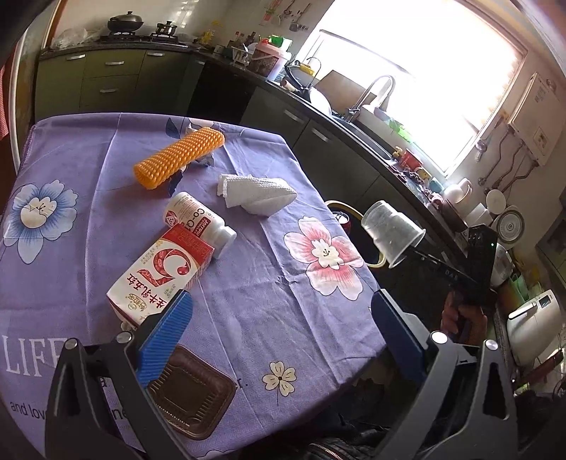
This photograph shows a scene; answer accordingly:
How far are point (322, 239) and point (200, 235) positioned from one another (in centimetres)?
22.7

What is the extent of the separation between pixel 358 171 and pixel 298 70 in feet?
3.612

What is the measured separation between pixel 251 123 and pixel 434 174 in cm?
115.3

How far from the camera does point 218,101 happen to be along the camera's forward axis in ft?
3.925

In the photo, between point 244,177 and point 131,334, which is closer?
point 131,334

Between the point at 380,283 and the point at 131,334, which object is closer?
the point at 131,334

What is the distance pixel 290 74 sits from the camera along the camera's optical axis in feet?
3.420

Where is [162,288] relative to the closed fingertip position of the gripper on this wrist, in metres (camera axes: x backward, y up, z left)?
(-0.036, -0.014, 0.104)

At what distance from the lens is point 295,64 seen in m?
1.293

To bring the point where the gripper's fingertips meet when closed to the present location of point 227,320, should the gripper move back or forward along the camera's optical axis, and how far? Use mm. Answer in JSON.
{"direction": "forward", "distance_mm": 81}

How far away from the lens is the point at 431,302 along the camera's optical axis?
0.799 m

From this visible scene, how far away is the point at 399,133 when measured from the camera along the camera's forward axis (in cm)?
112.8

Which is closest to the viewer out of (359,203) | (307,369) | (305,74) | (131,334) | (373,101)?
(131,334)

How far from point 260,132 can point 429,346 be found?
0.562 metres

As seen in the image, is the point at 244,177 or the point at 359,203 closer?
the point at 244,177

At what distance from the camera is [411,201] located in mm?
755

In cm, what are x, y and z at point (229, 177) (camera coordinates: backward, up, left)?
(-29.7, 7.7, 7.2)

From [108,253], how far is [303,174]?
0.443 m

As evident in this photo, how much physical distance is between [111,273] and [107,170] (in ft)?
0.585

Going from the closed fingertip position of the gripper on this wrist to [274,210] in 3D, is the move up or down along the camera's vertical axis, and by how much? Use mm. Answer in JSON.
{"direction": "up", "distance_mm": 68}

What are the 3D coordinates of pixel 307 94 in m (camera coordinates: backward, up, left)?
(-1.016, 0.752, -0.147)

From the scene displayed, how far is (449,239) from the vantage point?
687mm

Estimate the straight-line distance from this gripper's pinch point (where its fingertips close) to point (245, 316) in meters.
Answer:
0.116

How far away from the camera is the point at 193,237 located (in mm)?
214

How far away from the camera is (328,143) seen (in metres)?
0.893

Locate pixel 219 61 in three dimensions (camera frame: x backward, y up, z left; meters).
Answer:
(-1.075, 1.130, 0.404)

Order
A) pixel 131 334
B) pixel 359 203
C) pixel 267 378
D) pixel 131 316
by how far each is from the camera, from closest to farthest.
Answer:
pixel 131 334 → pixel 131 316 → pixel 267 378 → pixel 359 203
